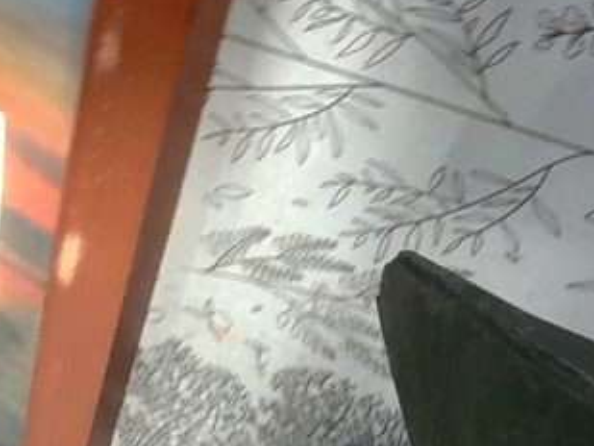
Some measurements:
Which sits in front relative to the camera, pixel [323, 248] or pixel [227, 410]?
Pixel [323, 248], by the look of it.
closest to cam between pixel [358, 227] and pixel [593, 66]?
It's pixel [593, 66].
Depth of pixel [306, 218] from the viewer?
That's 18.7 cm.
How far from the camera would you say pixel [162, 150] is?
17.1 cm.
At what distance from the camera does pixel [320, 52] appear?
It's roughly 16.4 cm from the lens.
